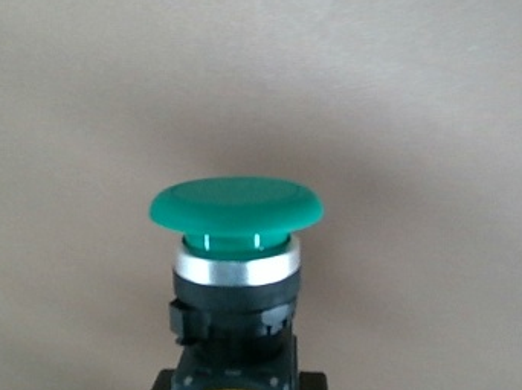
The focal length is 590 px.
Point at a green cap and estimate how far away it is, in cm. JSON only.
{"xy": [231, 218], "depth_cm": 12.0}
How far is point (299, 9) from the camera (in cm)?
25.2
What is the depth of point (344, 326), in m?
0.28
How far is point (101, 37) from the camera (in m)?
0.26
